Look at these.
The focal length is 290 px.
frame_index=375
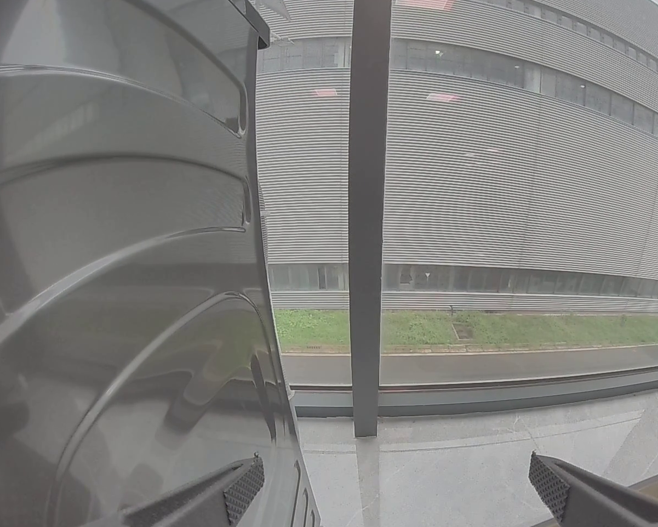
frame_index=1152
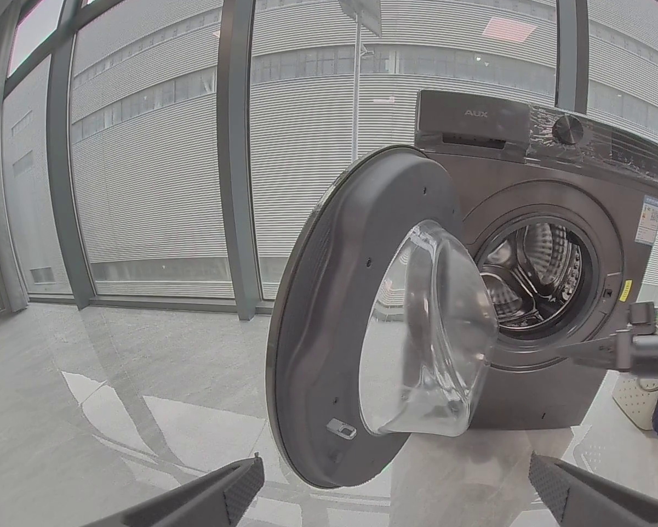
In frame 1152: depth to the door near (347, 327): 0.226 m.
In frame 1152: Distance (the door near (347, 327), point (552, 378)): 0.672 m.
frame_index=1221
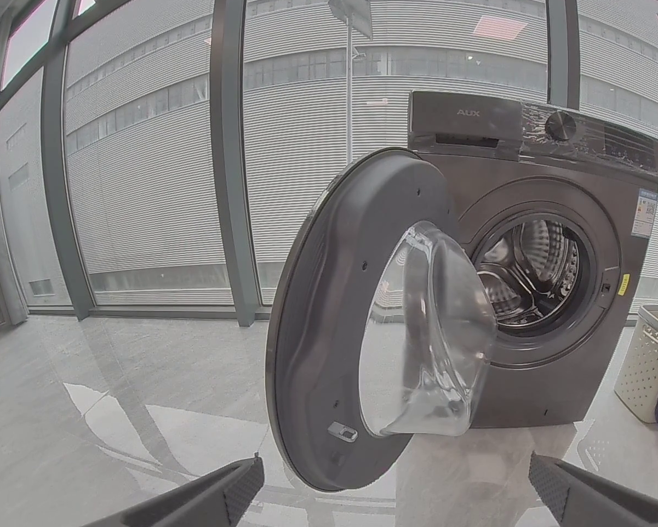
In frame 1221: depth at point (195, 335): 1.407 m.
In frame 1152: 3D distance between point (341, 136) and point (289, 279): 1.197 m.
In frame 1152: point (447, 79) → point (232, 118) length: 0.926 m.
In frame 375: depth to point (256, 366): 0.276 m.
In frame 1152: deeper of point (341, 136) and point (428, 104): Point (341, 136).
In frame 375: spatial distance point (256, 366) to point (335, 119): 0.555 m.
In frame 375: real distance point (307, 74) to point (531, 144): 0.564 m.
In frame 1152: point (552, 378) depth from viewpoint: 0.541 m.
